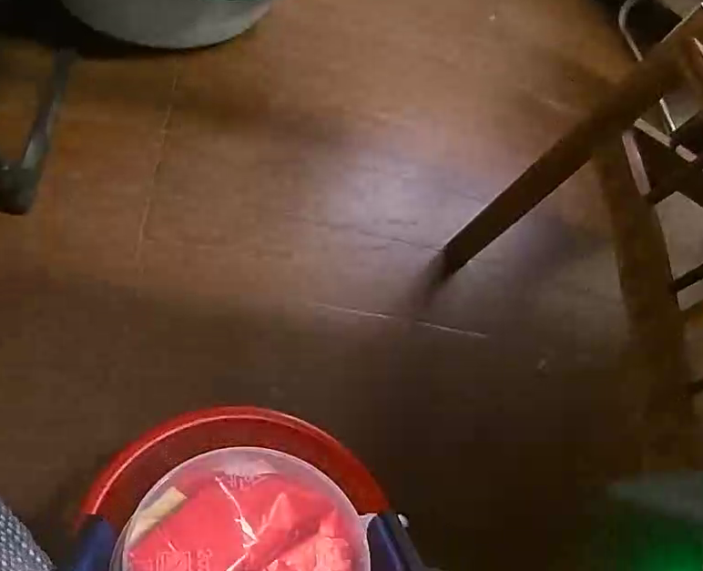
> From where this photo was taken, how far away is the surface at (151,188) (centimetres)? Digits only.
59.4
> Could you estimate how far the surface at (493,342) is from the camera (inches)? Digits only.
27.0
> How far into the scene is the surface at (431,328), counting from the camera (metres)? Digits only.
0.657
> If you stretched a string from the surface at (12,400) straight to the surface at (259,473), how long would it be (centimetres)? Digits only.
46.5
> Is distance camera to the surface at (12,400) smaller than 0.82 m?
Yes
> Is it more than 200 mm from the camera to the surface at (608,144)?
Yes
